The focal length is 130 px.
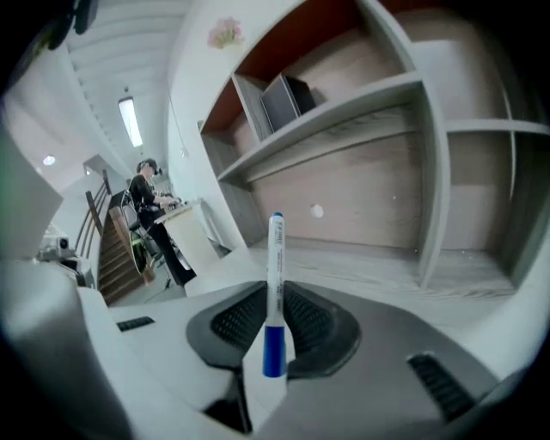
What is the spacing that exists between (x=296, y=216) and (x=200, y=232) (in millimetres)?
1032

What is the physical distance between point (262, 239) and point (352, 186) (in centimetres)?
45.0

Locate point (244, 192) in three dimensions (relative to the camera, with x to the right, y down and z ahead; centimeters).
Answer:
(-13.4, -11.9, 55.5)

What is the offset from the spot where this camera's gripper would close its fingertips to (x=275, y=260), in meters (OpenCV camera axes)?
(0.007, -0.016, 0.008)

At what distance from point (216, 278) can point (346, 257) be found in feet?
1.48

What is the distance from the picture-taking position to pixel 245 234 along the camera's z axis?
0.57 m

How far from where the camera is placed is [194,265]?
1133mm

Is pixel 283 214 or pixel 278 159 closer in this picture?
pixel 278 159

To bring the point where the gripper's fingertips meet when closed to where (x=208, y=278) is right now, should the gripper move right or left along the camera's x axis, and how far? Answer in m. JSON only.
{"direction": "left", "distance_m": 0.265}

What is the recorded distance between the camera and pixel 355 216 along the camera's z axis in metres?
0.31

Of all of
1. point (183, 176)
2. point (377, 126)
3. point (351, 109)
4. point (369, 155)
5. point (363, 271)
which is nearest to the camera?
point (351, 109)

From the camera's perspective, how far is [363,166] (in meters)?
0.24

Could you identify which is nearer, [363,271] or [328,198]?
[363,271]

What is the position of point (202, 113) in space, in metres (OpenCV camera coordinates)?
(-0.457, -0.670, 0.621)

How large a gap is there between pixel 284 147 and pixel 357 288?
0.39m

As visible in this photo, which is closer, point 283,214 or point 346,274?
point 346,274

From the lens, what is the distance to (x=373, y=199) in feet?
0.86

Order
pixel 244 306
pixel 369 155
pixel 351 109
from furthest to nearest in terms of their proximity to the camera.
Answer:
pixel 369 155 > pixel 351 109 > pixel 244 306

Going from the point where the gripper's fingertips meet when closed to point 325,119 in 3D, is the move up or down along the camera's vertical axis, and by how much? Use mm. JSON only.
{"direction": "up", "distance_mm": 227}

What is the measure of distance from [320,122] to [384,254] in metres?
0.34

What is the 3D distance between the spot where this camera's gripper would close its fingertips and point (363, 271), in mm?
271

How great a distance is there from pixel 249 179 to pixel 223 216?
2.234 feet

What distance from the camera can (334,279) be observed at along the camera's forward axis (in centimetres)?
27.4

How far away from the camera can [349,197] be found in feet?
0.99

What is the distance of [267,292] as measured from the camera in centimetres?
10.5

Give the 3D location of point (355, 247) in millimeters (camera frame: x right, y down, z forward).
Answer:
(233, 79, 340)

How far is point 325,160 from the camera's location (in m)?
0.30
